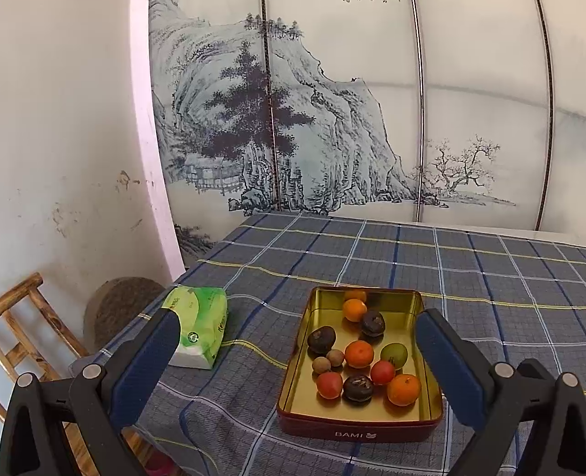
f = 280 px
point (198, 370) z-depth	0.351 m
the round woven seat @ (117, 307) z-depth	0.838 m
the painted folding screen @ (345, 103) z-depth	0.802 m
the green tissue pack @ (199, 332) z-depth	0.361 m
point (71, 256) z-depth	0.738 m
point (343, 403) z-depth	0.295 m
